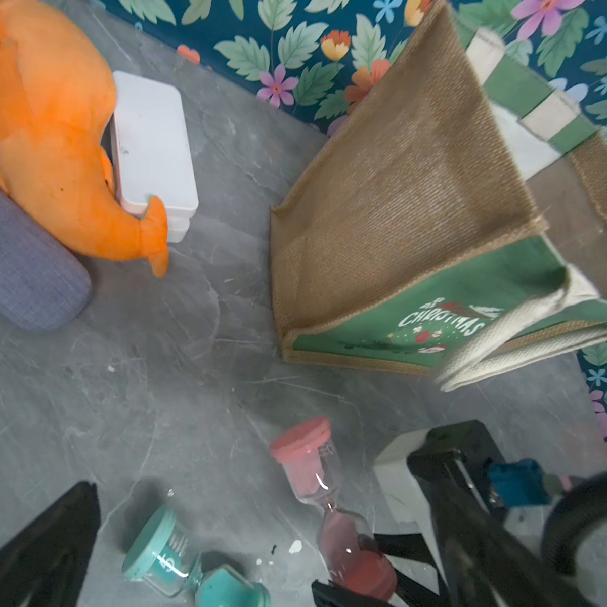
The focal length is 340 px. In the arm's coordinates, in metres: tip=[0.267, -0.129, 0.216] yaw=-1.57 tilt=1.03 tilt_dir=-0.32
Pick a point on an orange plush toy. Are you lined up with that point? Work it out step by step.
Orange plush toy: at (18, 79)
Spot straight below the gripper: (145, 495)
Gap right in the image ≈ -0.140 m
Gap up in the image ≈ 0.241 m
Image right, in the arm's axes = (cos(yaw), sin(yaw)) = (cos(-1.57), sin(-1.57)) = (0.001, -1.000)
Image up, in the arm's axes = (-sin(yaw), cos(yaw)) = (1.000, 0.001)
Move = gap right * image right + gap up * image up = -0.140 * (0.001, -1.000) + 0.241 * (1.000, 0.001) = (0.241, 0.140) m
Target = tip + move = (0.267, -0.129) + (0.241, 0.140) = (0.508, 0.011) m
Length of the move = sqrt(0.241^2 + 0.140^2) = 0.279 m
Lined up (within 0.02 m)? 0.279 >= 0.02, so no
